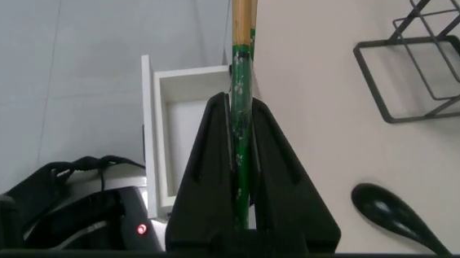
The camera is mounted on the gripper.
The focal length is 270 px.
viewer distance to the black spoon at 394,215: 27.0 centimeters
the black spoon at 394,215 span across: 3.1 centimeters
